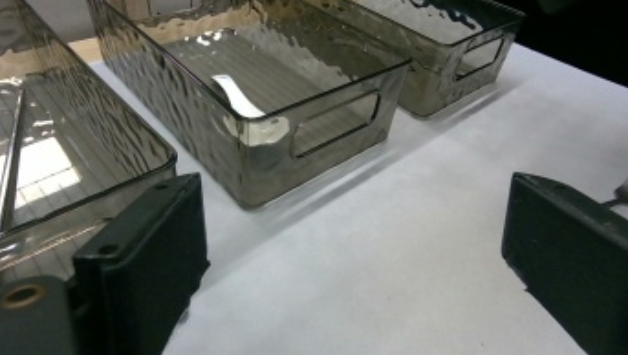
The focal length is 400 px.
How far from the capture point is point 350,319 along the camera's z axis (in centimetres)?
22.1

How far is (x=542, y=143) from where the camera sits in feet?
1.201

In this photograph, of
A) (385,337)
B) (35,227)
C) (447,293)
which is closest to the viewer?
(35,227)

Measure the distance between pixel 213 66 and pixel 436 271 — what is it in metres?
0.293

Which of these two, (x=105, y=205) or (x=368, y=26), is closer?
(x=105, y=205)

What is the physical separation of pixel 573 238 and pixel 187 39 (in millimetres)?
443

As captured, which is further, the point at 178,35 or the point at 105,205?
the point at 178,35

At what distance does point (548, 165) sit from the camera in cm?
34.2

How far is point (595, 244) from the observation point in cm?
7.1

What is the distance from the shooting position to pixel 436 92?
355 mm

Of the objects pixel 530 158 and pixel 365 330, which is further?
pixel 530 158

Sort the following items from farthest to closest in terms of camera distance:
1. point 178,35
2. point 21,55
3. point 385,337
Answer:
point 178,35 → point 21,55 → point 385,337

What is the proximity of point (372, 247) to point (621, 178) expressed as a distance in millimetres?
251

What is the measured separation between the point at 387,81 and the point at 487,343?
0.179 metres

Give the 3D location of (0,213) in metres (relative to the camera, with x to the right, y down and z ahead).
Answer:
(-0.191, 0.022, 0.247)

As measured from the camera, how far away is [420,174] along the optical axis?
0.317m

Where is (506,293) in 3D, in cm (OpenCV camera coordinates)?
(11.8, 7.1, 24.2)

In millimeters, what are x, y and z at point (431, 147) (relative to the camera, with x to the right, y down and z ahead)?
(102, -26, 344)

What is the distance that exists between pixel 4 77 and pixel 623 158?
1.847 ft

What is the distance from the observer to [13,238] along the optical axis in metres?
0.155

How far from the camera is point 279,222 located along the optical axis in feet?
0.876

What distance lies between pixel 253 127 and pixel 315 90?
0.179 metres

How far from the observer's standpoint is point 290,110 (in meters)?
0.231
